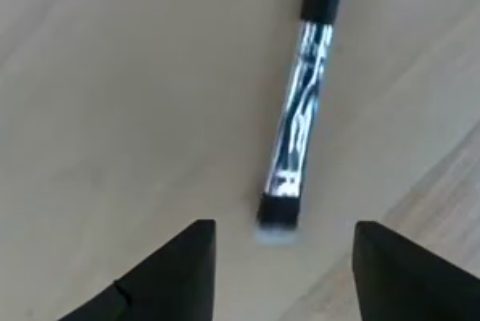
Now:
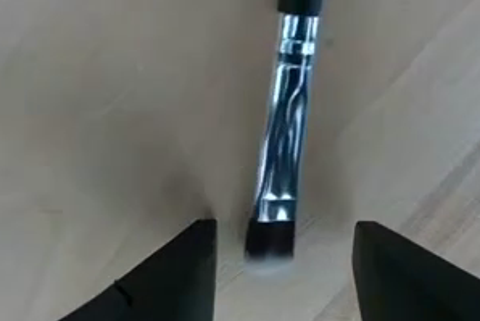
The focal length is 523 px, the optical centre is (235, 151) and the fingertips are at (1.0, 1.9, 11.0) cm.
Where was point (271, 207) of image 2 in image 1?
[281, 183]
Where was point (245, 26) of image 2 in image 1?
[269, 34]
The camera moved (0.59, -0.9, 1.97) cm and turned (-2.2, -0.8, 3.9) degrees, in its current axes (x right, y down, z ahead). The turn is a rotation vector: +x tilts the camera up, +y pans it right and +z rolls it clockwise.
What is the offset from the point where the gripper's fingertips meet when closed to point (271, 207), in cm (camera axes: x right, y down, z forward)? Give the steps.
In image 1: (281, 183)
Lens distortion: small
Without the rotation = (281, 183) rotated by (2.2, 0.8, -3.9) degrees = (290, 159)
Disparity in y = 159 - 207 = -48 px
Pixels from centre = 159 - 151 = 8 px
Depth = (focal length * move down - pixels from centre * move ahead) / disparity = (523 * (-0.9) - 8 * 1.97) / (-48) = (-470.7 - 15.76) / (-48) = -486.46 / (-48) = 10.1 cm
Right of the camera = (x - centre x) * depth / focal length = (271 - 235) * 10.1 / 523 = 0.7 cm
Down from the camera = (y - centre y) * depth / focal length = (207 - 151) * 10.1 / 523 = 1.1 cm
From the fingertips = (right, down, depth) - fingertips = (0.7, 1.1, 10.1) - (1.0, 1.9, 11.0) = (-0.3, -0.8, -0.9) cm
Between the fingers? maybe
